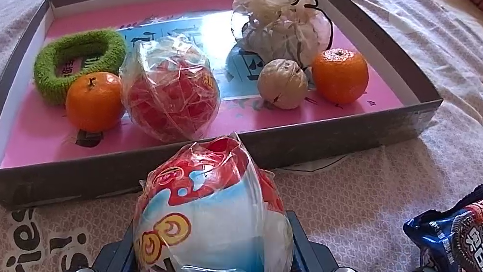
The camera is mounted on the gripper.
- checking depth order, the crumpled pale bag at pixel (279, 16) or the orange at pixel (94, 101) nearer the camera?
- The orange
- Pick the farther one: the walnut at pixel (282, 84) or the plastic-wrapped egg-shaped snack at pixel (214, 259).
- The walnut
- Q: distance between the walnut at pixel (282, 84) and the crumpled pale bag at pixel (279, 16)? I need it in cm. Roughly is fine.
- ~7 centimeters
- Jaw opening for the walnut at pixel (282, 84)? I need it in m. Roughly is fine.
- ~0.03 meters
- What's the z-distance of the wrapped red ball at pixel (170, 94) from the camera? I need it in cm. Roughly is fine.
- ~13 centimeters
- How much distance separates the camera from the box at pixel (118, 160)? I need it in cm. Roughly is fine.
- ~13 centimeters
